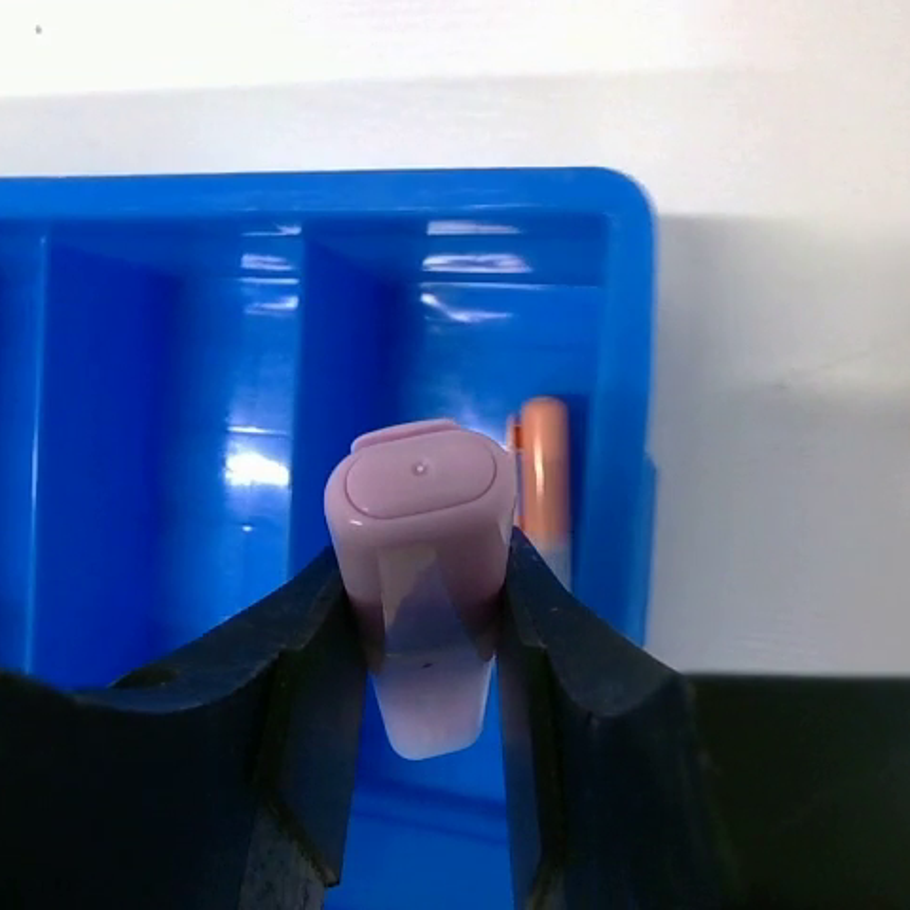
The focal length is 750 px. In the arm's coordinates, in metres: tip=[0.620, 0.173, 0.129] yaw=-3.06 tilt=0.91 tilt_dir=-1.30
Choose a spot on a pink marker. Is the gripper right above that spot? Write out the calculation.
Pink marker: at (425, 543)
Spot straight below the gripper: (519, 513)
Gap right in the image ≈ 0.012 m (measured parallel to the ground, though from here the point appears left of the landing spot)
Gap up in the image ≈ 0.006 m (measured parallel to the ground, though from here the point appears below the landing spot)
Image right, in the arm's axes = (cos(yaw), sin(yaw)) = (cos(-3.06), sin(-3.06)) = (-0.997, -0.082)
Image up, in the arm's axes = (-sin(yaw), cos(yaw)) = (0.082, -0.997)
Move = gap right × image right + gap up × image up = 0.012 × (-0.997, -0.082) + 0.006 × (0.082, -0.997) = (-0.011, -0.007) m
Target = tip + move = (0.620, 0.173) + (-0.011, -0.007) = (0.609, 0.166) m
Length of the move = √((-0.011)² + (-0.007)²) = 0.013 m
Lined up (within 0.02 m)? 0.013 < 0.02, so yes
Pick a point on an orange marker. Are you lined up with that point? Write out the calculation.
Orange marker: at (543, 474)
Spot straight below the gripper: (519, 513)
Gap right in the image ≈ 0.011 m
Gap up in the image ≈ 0.013 m
Image right, in the arm's axes = (cos(yaw), sin(yaw)) = (cos(-3.06), sin(-3.06)) = (-0.997, -0.082)
Image up, in the arm's axes = (-sin(yaw), cos(yaw)) = (0.082, -0.997)
Move = gap right × image right + gap up × image up = 0.011 × (-0.997, -0.082) + 0.013 × (0.082, -0.997) = (-0.010, -0.014) m
Target = tip + move = (0.620, 0.173) + (-0.010, -0.014) = (0.610, 0.159) m
Length of the move = √((-0.010)² + (-0.014)²) = 0.017 m
Lined up (within 0.02 m)? 0.017 < 0.02, so yes
